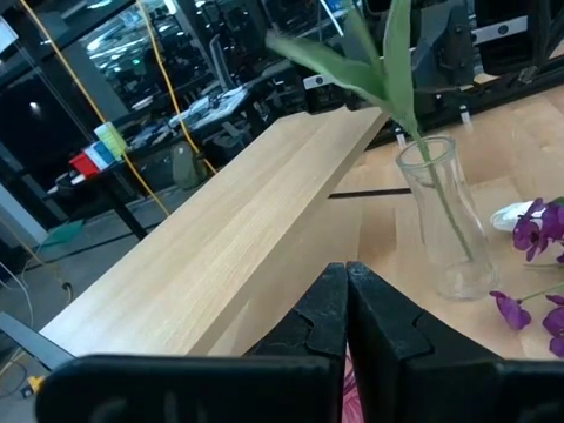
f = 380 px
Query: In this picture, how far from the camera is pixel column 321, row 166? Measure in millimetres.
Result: 353 mm
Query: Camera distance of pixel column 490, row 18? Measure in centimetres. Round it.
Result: 26 cm
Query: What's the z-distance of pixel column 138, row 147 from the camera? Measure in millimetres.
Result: 2282 mm
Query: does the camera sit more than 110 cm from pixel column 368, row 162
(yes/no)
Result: No
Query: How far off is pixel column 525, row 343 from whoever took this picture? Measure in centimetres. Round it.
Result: 28 cm
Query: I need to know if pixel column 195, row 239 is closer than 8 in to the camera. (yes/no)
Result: No
